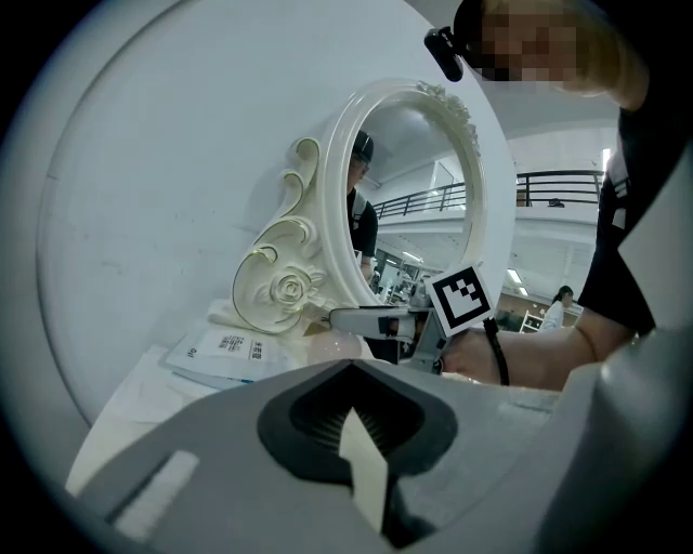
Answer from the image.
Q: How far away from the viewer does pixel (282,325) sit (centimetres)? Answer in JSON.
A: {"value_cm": 25.0}
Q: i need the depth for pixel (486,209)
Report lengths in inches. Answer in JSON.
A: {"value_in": 16.8}
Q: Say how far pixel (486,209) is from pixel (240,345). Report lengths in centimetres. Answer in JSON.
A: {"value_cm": 72.9}
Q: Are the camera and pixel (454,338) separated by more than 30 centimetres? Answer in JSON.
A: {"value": false}
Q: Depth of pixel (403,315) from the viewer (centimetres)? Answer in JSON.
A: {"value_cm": 17.4}
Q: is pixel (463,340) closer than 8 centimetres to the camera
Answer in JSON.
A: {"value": false}
